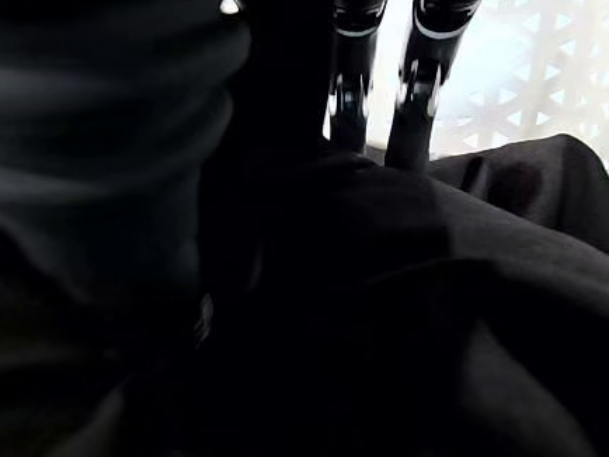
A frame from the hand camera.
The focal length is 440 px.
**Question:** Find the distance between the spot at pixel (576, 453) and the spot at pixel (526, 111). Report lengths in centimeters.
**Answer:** 19.8 cm.

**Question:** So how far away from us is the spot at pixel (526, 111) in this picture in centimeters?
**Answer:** 22.9 cm.

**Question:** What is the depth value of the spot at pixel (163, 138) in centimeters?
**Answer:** 6.3 cm.

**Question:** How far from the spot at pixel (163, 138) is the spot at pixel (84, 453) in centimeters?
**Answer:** 5.0 cm.

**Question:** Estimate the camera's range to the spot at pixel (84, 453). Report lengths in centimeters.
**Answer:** 6.9 cm.

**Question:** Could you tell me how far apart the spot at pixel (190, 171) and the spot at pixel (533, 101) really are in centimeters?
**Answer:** 21.5 cm.

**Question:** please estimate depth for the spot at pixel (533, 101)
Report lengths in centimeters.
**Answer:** 22.7 cm.

